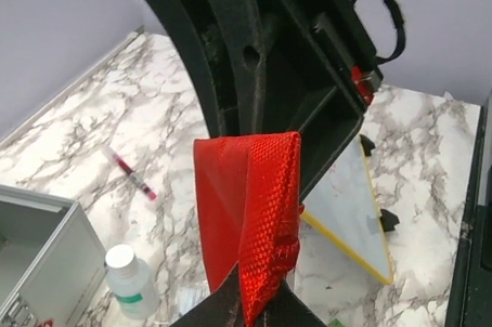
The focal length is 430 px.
Prompt: How wide must the gripper open to fit around the white bottle? Give it in m.
Response: approximately 0.042 meters

Prompt: Seen from the camera, which is farther off, the pen or the white bottle?
Response: the pen

